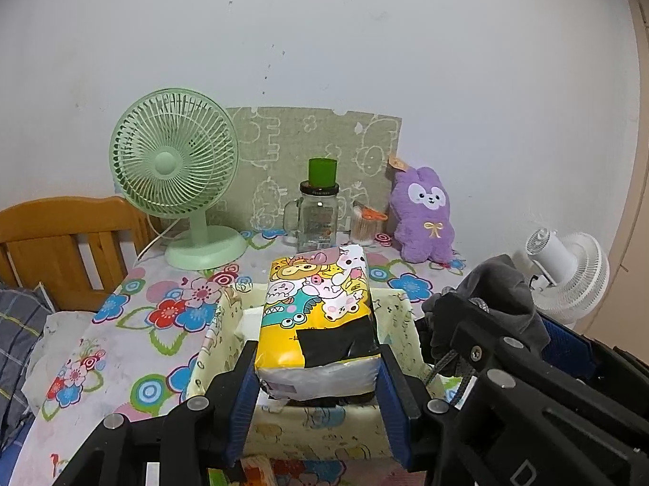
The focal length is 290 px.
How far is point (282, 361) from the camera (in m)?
0.102
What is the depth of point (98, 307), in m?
0.712
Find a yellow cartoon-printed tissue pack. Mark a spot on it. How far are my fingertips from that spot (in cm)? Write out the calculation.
Where the fingertips would meet: pixel (314, 349), depth ≈ 13.1 cm
Yellow cartoon-printed tissue pack: pixel (318, 341), depth ≈ 10.8 cm
Ahead = object depth - fingertip depth = 10.8 - 13.1 = -2.3 cm
Right of the fingertips ≈ 0.1 cm
Down from the fingertips ≈ -0.9 cm
Distance = sqrt(ahead^2 + right^2 + down^2) = sqrt((-2.3)^2 + 0.1^2 + (-0.9)^2) = 2.5 cm
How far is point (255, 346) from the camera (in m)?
0.114
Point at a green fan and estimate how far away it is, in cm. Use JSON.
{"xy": [174, 146], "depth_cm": 35.6}
